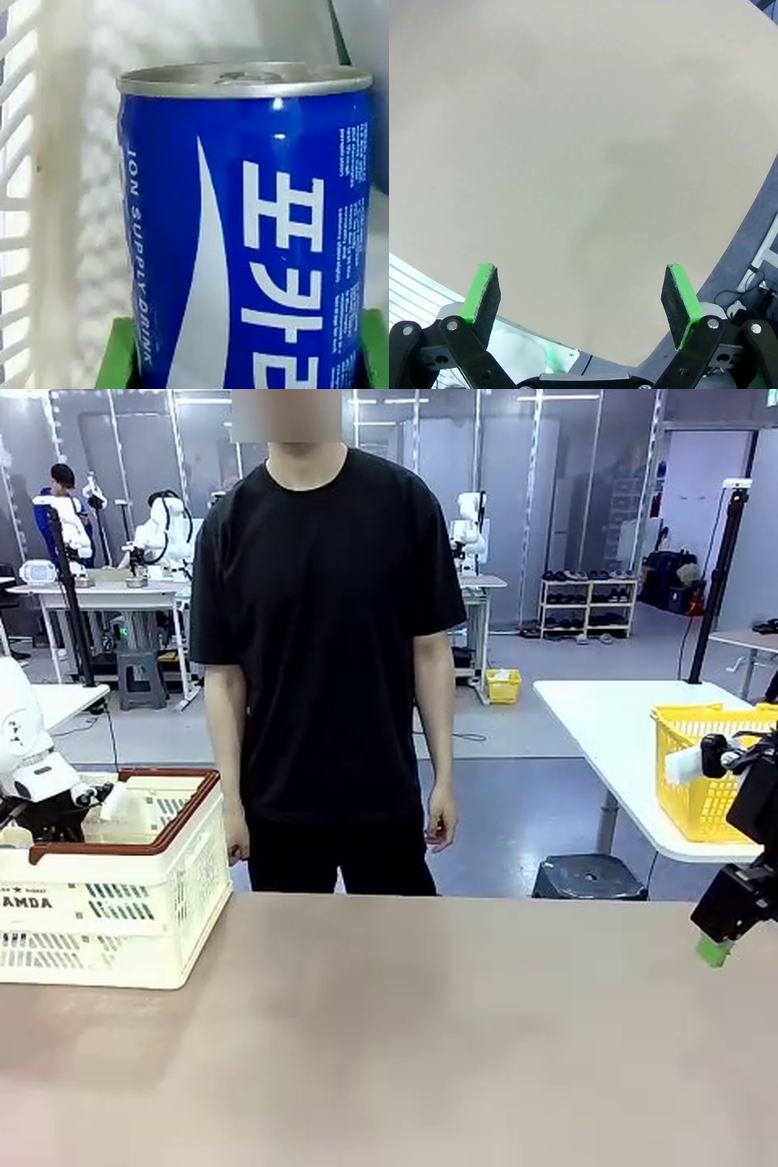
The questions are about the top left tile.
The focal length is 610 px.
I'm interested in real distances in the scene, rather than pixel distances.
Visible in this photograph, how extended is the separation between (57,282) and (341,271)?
10.6 centimetres

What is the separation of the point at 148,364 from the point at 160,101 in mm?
54

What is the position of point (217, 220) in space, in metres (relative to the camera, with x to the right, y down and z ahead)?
(0.004, 0.004, 0.105)

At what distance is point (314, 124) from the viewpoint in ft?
0.33

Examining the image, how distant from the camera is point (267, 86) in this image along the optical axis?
98 mm

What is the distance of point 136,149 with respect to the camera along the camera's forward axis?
11.1 centimetres

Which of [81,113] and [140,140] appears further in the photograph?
[81,113]

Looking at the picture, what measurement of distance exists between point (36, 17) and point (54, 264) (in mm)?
75

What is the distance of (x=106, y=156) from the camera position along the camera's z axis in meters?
0.18

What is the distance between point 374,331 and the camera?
13.4 centimetres

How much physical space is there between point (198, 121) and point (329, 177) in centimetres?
2.5

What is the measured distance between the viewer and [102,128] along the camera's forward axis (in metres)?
0.17

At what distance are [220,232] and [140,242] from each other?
0.02m

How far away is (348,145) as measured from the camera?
0.10 meters

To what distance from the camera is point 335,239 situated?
10.8cm

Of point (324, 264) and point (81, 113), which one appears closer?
point (324, 264)

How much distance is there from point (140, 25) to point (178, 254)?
0.08 m

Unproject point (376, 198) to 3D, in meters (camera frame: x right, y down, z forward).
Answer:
(0.053, 0.001, 0.174)

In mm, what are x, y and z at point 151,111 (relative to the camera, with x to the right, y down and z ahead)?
(-8, -14, 106)

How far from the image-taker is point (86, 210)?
182 mm
